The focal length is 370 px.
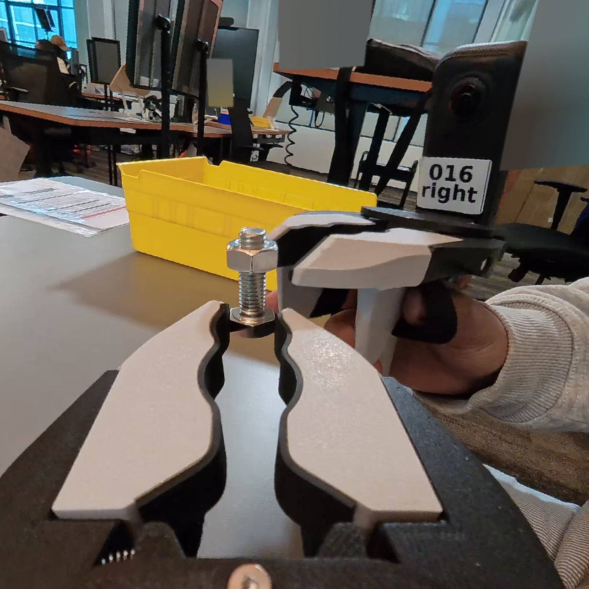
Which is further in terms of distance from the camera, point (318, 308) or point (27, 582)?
point (318, 308)

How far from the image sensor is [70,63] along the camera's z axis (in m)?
3.996

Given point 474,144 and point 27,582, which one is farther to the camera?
point 474,144

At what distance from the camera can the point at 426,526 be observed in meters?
0.060

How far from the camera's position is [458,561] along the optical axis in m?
0.055

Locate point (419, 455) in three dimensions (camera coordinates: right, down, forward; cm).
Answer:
(2.4, 3.2, 7.2)

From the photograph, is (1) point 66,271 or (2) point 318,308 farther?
(1) point 66,271

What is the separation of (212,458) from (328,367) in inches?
1.56

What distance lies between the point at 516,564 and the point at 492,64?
21.5cm

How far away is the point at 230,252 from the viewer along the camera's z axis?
120 mm

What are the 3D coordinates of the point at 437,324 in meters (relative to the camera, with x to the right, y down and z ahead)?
(0.062, 0.015, 0.171)

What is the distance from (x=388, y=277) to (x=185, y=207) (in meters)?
0.331

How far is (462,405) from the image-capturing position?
0.250 meters

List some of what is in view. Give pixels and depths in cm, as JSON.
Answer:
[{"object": "yellow bin", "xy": [197, 212], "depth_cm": 41.7}, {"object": "printed sheet", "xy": [40, 202], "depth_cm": 58.8}, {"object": "steel bolt", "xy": [251, 292], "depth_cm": 12.7}, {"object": "steel nut", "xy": [252, 262], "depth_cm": 11.8}]

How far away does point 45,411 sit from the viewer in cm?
21.0

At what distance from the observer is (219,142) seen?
406.6 cm

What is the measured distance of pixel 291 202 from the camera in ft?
1.934

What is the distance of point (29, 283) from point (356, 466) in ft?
1.311
